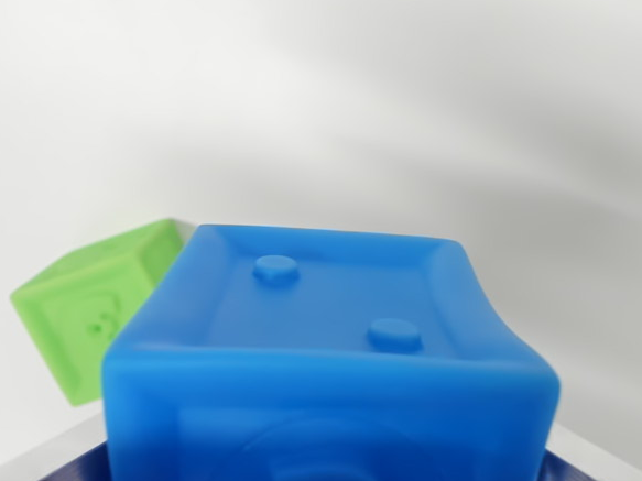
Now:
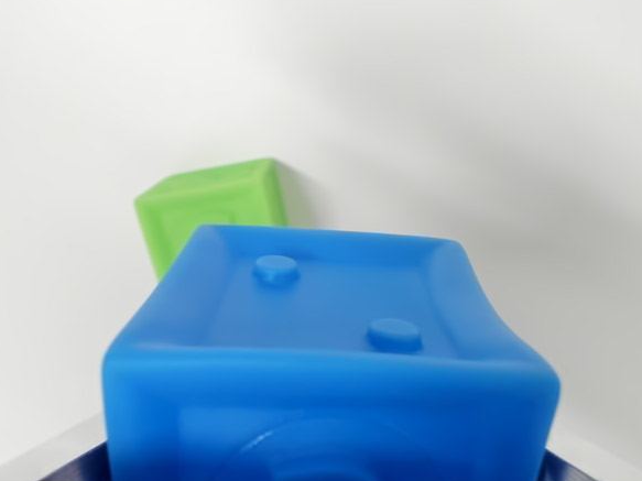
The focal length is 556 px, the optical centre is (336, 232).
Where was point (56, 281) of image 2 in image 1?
out of view
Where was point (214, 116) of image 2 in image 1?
[101, 184]
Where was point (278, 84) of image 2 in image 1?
[160, 142]
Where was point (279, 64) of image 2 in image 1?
[157, 121]
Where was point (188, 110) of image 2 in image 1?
[74, 183]
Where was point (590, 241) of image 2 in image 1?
[523, 252]
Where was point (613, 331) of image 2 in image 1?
[567, 341]
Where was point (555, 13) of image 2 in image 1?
[436, 22]
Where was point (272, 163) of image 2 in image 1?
[171, 223]
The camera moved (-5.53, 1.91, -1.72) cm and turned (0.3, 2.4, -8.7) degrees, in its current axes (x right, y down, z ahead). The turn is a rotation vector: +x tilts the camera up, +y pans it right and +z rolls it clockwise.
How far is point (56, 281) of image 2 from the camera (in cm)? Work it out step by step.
Same point in image 1: out of view, so can't triangulate
Depth by eye ~ 29.6 cm
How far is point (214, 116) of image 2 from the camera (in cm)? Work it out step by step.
Same point in image 1: (101, 184)
Lens distortion: small
With the camera's turn undone = (101, 184) rotated by (-0.3, -2.4, 8.7) degrees = (83, 149)
Parallax in x = 83 - 214 = -131 px
Pixels from centre = 83 - 336 = -253 px
Depth = (focal length * move right - pixels from centre * move ahead) / parallax = (556 * (-5.53) - (-253) * (-1.72)) / (-131) = (-3074.68 - 435.16) / (-131) = -3509.84 / (-131) = 26.8 cm
